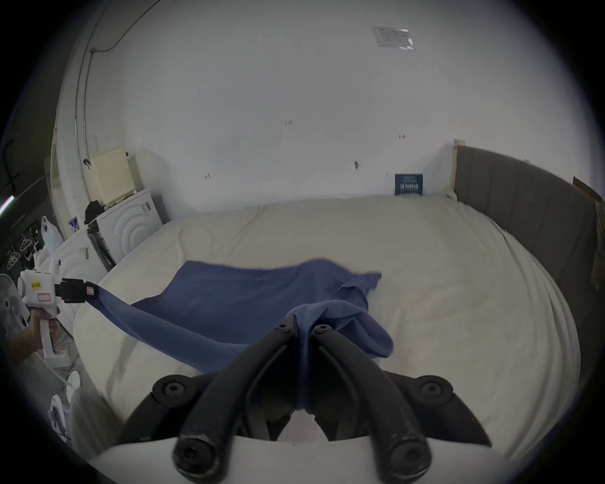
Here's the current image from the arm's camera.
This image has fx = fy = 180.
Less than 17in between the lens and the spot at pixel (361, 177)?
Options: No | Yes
No
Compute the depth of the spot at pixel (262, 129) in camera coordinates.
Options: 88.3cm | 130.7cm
88.3cm
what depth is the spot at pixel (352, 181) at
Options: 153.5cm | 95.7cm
95.7cm
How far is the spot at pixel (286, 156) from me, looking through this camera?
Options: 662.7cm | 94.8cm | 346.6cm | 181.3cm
94.8cm
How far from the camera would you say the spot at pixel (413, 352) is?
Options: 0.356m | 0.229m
0.229m
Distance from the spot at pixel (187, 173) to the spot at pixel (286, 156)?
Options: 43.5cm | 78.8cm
78.8cm
